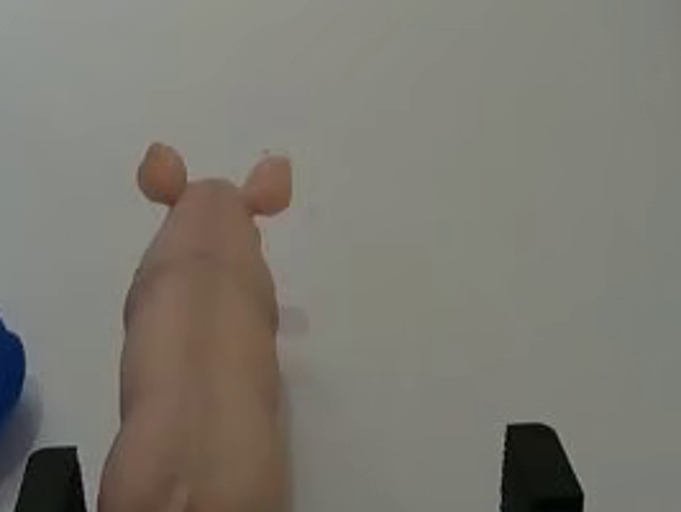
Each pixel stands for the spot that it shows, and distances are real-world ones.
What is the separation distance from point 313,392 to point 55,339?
0.06 meters

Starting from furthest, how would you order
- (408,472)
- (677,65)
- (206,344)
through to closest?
(677,65), (408,472), (206,344)

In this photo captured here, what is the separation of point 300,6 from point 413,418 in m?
0.15

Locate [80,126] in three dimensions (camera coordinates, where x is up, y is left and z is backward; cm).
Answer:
(3.4, 6.9, -26.3)

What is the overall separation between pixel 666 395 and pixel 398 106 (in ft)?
0.35

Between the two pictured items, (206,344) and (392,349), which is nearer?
(206,344)

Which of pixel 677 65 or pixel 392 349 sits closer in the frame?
pixel 392 349

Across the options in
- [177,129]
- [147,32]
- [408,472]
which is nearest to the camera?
[408,472]

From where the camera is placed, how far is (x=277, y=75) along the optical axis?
28.8 cm

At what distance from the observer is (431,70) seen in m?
0.30

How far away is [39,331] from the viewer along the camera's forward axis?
21.8 cm

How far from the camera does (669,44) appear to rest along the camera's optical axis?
322 millimetres

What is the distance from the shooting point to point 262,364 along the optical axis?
171 mm

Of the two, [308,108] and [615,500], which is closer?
[615,500]

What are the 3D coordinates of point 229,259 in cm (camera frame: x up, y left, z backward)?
(-0.1, 2.0, -17.9)

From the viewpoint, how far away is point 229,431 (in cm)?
15.7

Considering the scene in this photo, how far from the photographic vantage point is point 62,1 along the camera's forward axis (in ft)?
0.98

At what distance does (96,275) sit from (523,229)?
0.11m

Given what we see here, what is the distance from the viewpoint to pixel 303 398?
21.7 cm

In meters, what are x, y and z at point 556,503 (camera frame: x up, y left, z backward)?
(-0.038, -0.033, -0.162)

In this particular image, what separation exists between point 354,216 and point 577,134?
0.245 feet

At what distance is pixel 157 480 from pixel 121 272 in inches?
3.55

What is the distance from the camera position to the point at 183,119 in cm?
27.1
